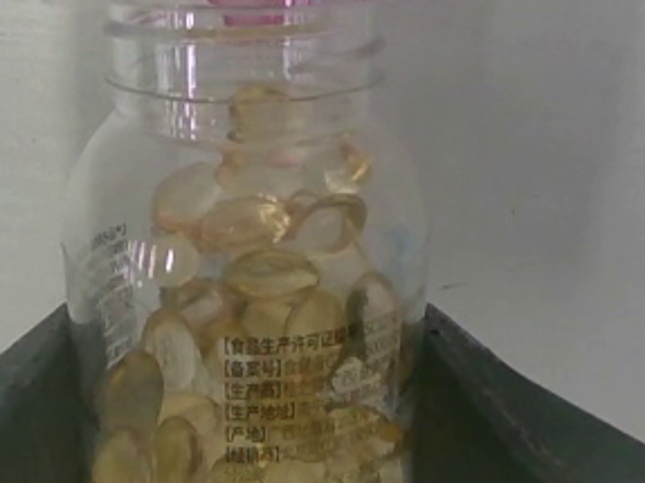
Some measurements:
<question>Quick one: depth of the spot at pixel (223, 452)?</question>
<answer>About 110 millimetres.</answer>
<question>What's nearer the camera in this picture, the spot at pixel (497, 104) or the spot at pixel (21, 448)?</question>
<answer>The nearer one is the spot at pixel (21, 448).</answer>
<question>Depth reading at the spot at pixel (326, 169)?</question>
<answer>109 millimetres from the camera.</answer>
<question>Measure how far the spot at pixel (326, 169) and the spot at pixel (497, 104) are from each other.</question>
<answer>Estimated: 73 millimetres.</answer>
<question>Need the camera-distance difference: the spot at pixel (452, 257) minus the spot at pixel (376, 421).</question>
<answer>Looks like 67 millimetres.</answer>
